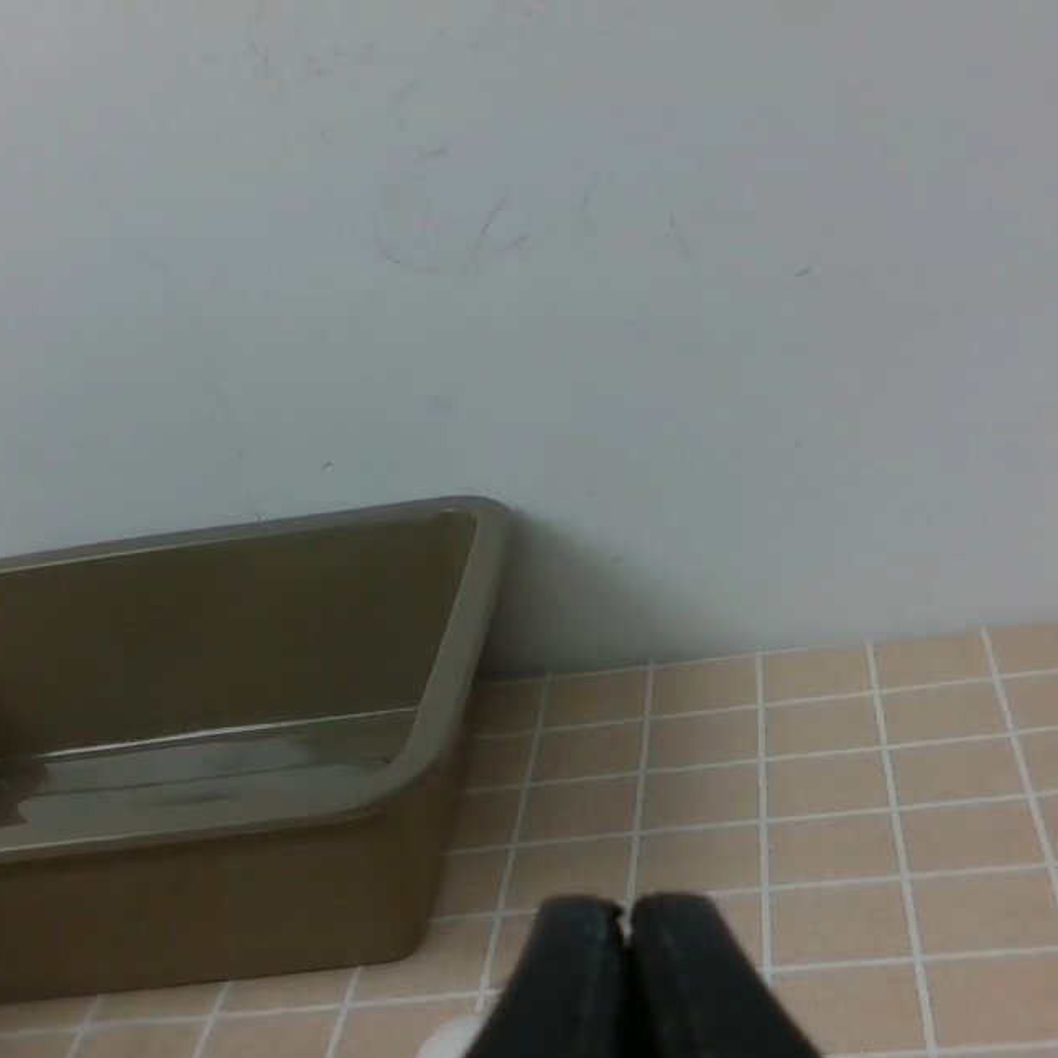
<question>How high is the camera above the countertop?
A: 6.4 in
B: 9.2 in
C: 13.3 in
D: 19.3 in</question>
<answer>C</answer>
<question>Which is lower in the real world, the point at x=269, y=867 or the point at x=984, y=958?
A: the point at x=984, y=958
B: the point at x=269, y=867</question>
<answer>A</answer>
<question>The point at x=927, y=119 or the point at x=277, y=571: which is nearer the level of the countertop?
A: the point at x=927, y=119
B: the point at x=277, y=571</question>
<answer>B</answer>
